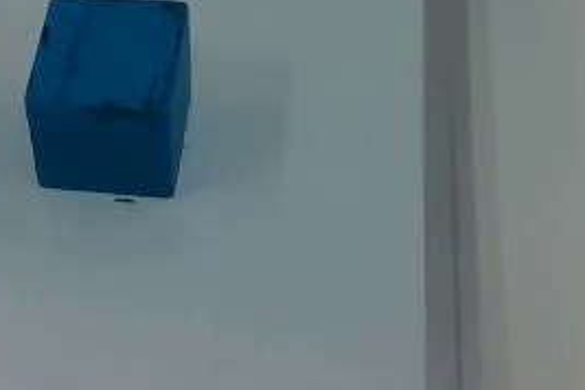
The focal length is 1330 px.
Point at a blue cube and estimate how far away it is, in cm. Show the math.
Pixel: (112, 73)
Opposite edges: (28, 88), (189, 101)
Size in the image = sqrt((189 - 28)^2 + (101 - 88)^2) = 162 px
True size ≈ 5.6 cm
Distance = focal length * true size / size in the image = 1330 * 5.6 / 162 = 46.0 cm
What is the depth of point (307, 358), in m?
0.419
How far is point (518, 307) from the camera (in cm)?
43.1
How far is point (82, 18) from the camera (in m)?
0.451
